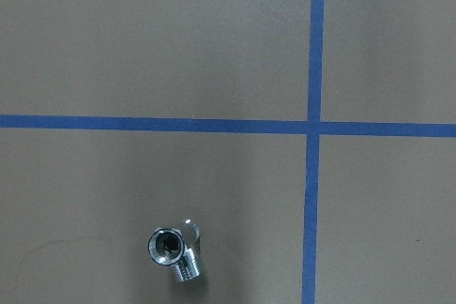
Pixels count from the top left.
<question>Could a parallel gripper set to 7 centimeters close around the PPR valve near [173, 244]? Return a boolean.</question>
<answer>true</answer>
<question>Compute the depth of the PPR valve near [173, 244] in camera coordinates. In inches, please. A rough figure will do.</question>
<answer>12 inches</answer>
